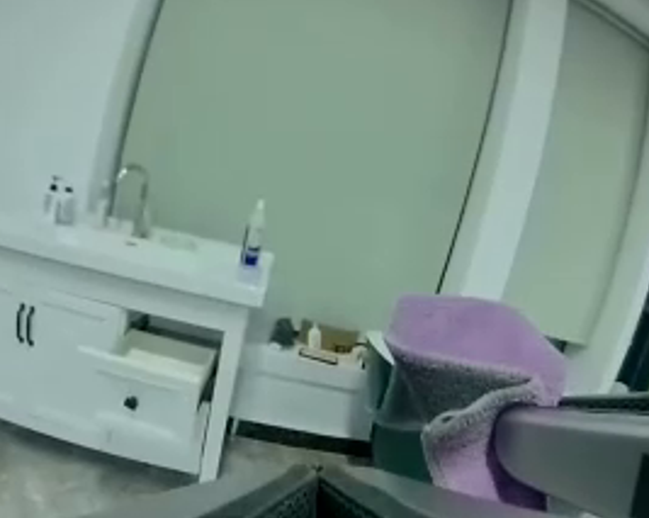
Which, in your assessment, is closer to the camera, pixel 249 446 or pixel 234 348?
pixel 234 348

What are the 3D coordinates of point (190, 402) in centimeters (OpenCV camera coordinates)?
(-29.4, 31.5, 74.1)

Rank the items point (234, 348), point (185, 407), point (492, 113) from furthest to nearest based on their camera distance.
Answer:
point (492, 113) > point (234, 348) > point (185, 407)

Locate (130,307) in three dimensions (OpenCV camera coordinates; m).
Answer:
(-0.518, 0.125, 0.898)

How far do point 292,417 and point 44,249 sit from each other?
1.142 metres

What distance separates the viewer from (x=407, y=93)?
1.555 metres

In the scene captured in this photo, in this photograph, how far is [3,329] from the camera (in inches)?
33.67

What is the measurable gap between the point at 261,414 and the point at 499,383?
151.1cm

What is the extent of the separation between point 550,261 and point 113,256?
6.284 feet

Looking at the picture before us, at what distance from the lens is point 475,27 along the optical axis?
154.3cm

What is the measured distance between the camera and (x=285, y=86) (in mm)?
1486

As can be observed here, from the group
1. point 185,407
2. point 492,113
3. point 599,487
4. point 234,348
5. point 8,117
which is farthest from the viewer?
point 492,113

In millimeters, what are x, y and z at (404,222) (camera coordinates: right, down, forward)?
(361, -166, 1638)

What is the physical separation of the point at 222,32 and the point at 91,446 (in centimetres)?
165.5

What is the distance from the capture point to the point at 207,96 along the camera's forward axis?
145.1 centimetres

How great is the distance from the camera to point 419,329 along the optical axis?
0.158m

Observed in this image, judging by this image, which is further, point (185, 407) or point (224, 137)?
point (224, 137)

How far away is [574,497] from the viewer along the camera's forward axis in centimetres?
9.0

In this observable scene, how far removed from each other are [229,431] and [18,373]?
87.5 cm

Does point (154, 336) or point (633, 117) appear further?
point (633, 117)

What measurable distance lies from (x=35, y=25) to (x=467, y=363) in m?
1.905

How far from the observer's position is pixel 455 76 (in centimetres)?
156.7

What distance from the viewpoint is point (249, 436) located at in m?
1.461
